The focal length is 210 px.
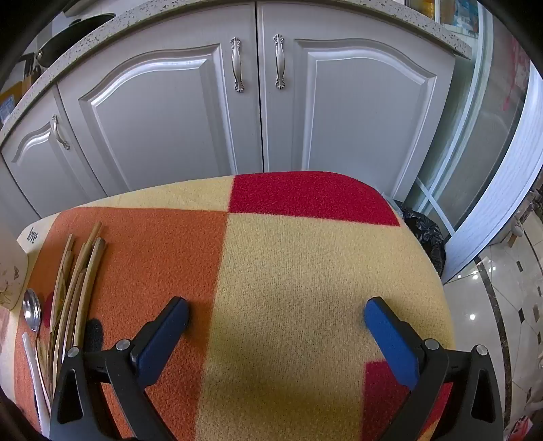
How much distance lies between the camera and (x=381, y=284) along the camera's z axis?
0.115 meters

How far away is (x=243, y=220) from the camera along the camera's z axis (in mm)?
146

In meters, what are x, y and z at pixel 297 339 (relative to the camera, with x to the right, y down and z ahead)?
(0.013, 0.051, 0.099)

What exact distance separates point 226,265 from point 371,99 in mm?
425

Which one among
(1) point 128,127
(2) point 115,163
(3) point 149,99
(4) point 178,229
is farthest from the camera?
(2) point 115,163

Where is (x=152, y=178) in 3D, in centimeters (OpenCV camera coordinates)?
(-29.2, -15.1, 43.0)

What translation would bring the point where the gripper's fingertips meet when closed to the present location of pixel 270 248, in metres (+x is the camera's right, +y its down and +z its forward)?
(-0.003, -0.031, 0.002)

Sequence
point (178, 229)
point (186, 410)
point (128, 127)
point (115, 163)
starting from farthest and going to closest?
point (115, 163)
point (128, 127)
point (178, 229)
point (186, 410)

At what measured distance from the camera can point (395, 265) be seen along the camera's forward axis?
12.1 cm

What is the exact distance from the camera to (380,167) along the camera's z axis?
46.7 centimetres

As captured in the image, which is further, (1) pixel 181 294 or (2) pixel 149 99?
(2) pixel 149 99

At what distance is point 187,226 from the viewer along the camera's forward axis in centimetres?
14.4

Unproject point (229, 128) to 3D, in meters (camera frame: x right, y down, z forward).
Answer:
(-0.088, -0.221, 0.365)

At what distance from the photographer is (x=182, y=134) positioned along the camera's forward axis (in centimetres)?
35.7

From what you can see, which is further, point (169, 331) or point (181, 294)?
point (181, 294)

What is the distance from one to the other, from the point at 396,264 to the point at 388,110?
0.403 m

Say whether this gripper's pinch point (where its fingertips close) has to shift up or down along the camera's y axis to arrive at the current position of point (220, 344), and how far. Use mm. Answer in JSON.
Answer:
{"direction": "down", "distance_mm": 18}

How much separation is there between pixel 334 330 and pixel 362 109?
0.426 meters

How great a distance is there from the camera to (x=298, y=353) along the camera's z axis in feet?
0.310

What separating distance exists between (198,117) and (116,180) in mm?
281

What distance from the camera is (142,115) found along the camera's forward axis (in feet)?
0.984

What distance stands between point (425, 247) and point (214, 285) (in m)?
0.557

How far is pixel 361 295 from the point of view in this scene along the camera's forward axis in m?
0.111

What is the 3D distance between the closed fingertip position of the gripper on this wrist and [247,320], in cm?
2.9

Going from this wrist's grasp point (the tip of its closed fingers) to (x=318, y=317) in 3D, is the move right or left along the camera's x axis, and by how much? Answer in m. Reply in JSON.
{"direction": "right", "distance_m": 0.023}

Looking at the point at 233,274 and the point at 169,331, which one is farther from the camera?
the point at 233,274

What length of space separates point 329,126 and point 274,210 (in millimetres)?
333
